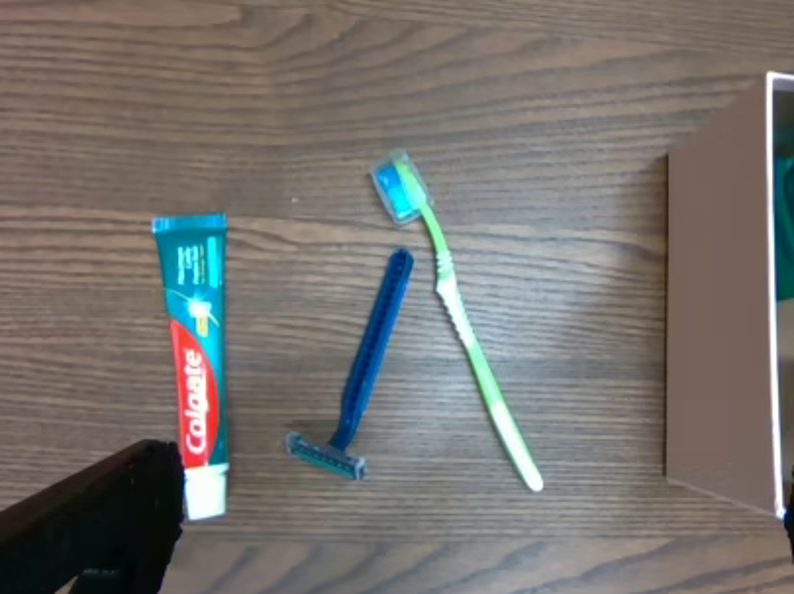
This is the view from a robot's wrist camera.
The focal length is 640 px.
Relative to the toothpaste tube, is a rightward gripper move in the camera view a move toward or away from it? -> away from
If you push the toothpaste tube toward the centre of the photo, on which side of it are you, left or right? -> left
